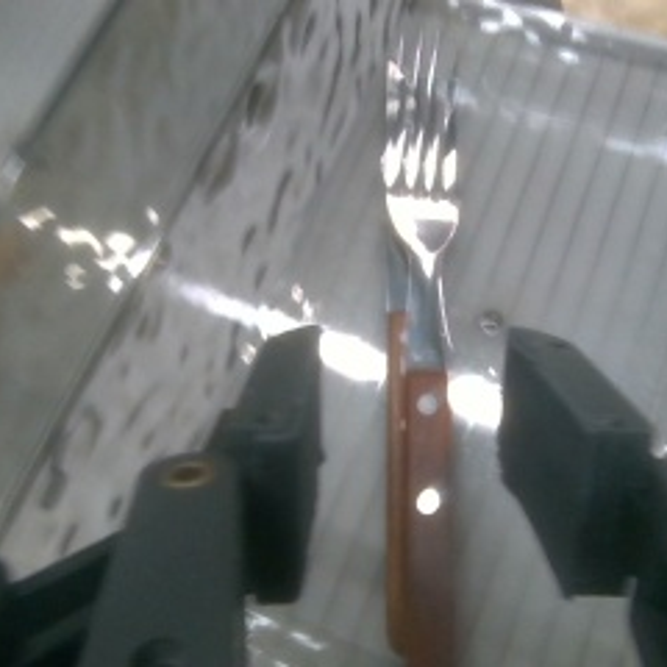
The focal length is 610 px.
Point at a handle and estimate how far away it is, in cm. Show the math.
Location: (426, 504)
Edges: (407, 518), (451, 517)
Size in pixels = sqrt((451 - 407)^2 + (518 - 517)^2) = 44 px
Physical size: about 1.3 cm
Depth = focal length * physical size / size in pixels = 610 * 1.3 / 44 = 18.0 cm
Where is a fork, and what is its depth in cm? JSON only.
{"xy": [421, 129], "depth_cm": 22.4}
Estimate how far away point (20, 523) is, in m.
0.126
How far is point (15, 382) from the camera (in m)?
0.171
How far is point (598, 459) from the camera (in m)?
0.071
